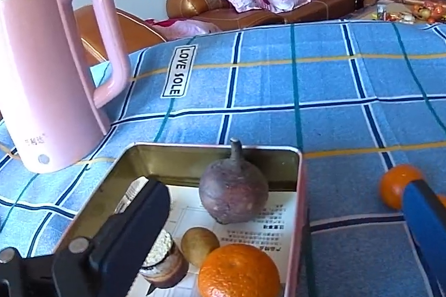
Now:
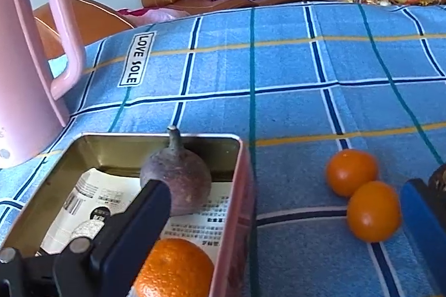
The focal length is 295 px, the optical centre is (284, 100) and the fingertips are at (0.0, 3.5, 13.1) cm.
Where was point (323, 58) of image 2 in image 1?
[362, 75]
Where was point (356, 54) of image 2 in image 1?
[392, 71]
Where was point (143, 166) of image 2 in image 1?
[203, 176]
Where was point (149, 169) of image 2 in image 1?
[211, 179]
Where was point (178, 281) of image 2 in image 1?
[249, 283]
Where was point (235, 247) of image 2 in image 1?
[299, 251]
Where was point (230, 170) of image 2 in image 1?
[287, 181]
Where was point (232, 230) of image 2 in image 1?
[298, 236]
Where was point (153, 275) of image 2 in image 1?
[223, 278]
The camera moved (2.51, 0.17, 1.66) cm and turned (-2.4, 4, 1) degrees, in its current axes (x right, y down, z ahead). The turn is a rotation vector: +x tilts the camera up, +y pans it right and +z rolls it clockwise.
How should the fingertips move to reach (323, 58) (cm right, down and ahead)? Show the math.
In image 1: (362, 75)
Lens distortion: too large to triangulate
Estimated depth ~ 34.5 cm
Right of the camera = (x - centre x) * depth / focal length = (323 - 284) * 34.5 / 295 = 4.6 cm
Down from the camera = (y - centre y) * depth / focal length = (58 - 100) * 34.5 / 295 = -4.9 cm
Offset = (right, down, depth) - fingertips = (4.6, -4.9, 34.5) - (0.0, 3.5, 13.1) = (4.6, -8.4, 21.4) cm
Is that point where the fingertips would close? no
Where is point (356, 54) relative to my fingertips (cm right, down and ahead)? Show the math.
In image 1: (392, 71)
Lens distortion: too large to triangulate
Estimated depth ~ 34.8 cm
Right of the camera ~ 8.6 cm
Down from the camera ~ -5.6 cm
Offset = (right, down, depth) - fingertips = (8.6, -5.6, 34.8) - (0.0, 3.5, 13.1) = (8.6, -9.1, 21.7) cm
Is that point where the fingertips would close? no
